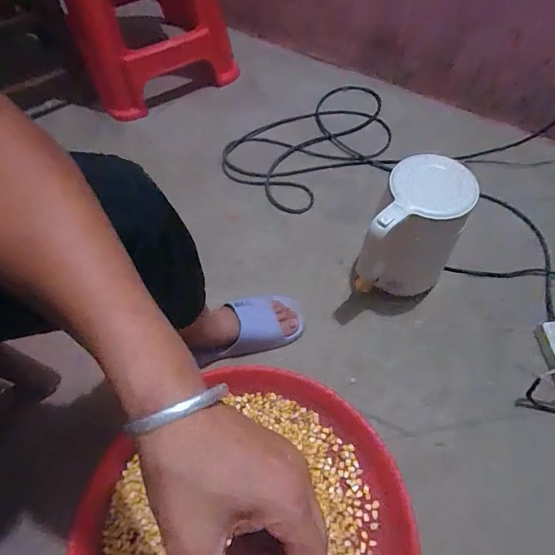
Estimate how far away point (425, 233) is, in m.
0.63
